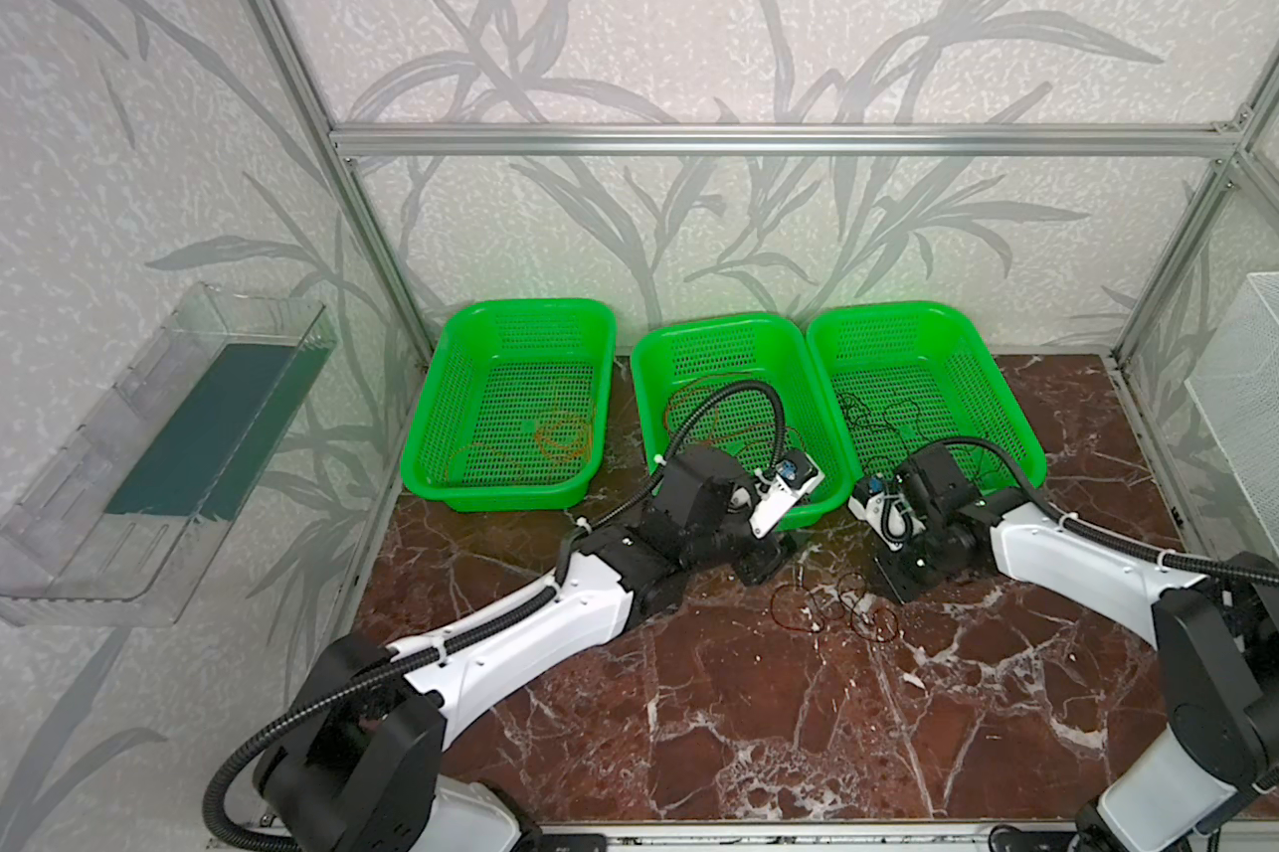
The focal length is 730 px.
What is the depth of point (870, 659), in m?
0.900
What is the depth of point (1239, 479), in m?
0.837
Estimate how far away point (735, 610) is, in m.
0.948
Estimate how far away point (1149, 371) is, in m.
1.233
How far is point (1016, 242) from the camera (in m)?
1.126
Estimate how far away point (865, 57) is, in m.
0.913
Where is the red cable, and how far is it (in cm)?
(667, 411), 115.9 cm
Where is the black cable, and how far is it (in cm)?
(870, 413), 114.2 cm
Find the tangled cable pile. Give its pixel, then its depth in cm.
(833, 607), 95.0 cm
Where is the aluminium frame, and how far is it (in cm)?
(1231, 142), 96.5 cm
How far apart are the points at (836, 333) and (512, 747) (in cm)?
74.1
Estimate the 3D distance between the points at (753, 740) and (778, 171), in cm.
74.3
